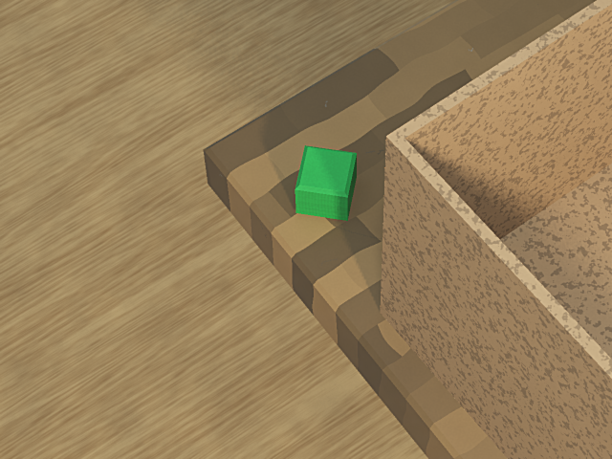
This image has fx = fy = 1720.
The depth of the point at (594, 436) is 0.532 meters.
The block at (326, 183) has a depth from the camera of 0.649 meters.
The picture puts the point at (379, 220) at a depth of 0.664 meters.
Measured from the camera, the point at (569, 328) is 0.505 meters away.
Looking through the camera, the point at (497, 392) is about 0.584 meters away.
